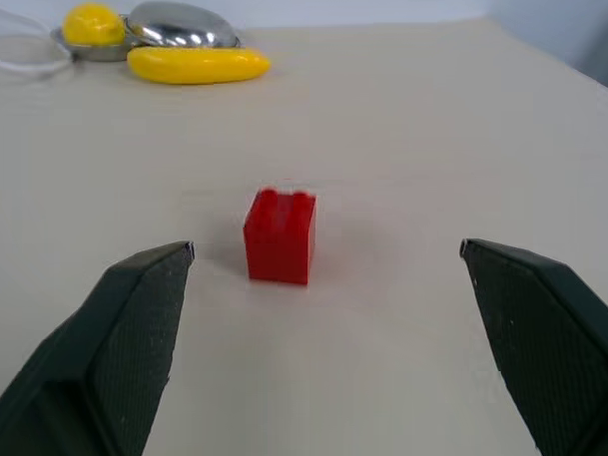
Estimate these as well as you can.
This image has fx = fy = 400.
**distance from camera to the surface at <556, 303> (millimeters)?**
67 mm

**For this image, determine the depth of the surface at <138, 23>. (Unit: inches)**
18.1 in

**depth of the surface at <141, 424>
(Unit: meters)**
0.071 m

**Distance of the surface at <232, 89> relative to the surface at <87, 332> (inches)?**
16.9 in

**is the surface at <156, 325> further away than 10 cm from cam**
no

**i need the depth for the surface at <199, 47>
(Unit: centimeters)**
46.3 cm

